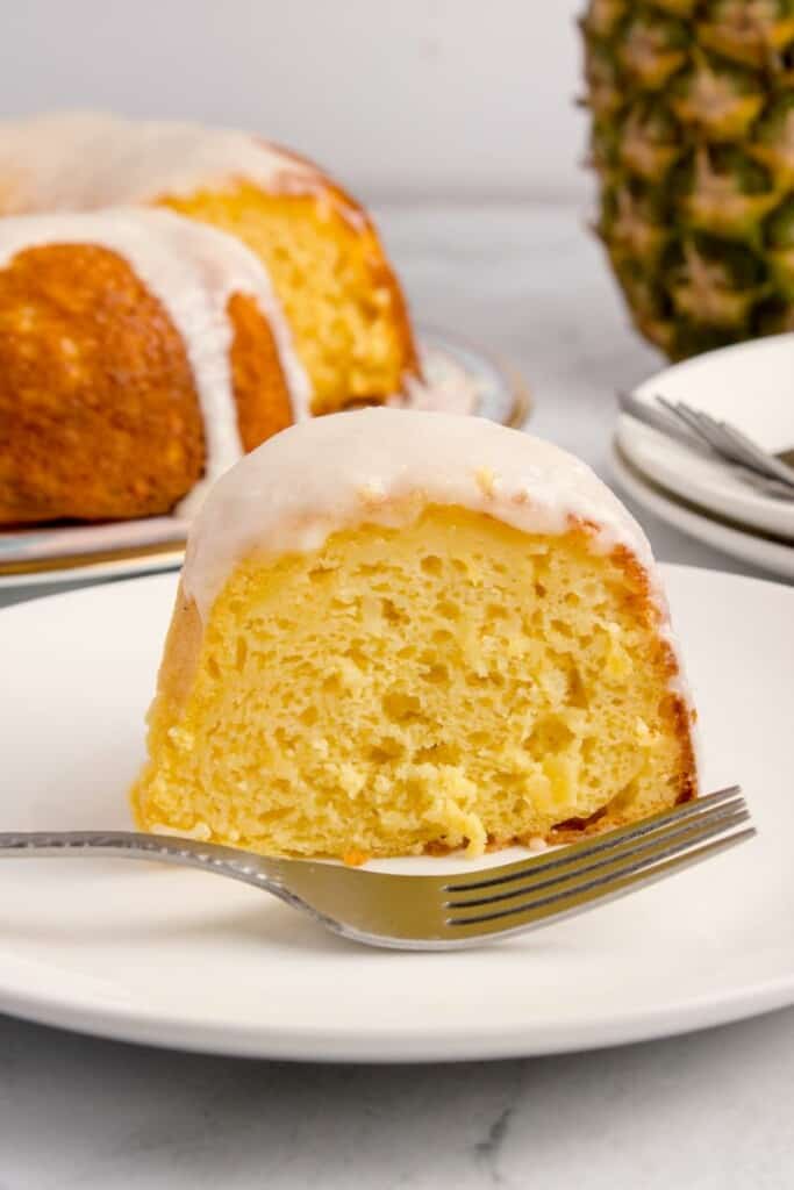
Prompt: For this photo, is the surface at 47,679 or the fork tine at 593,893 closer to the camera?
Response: The nearer one is the fork tine at 593,893.

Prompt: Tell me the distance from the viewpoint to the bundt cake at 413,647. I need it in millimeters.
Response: Approximately 464 mm.

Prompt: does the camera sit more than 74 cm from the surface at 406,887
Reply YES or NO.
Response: NO.

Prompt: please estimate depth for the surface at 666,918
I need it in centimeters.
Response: Somewhere near 42.7 cm.

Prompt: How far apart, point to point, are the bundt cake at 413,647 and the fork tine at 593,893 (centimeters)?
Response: They're about 5.9 cm apart.

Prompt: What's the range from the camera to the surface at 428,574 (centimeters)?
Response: It's roughly 46.0 cm from the lens.

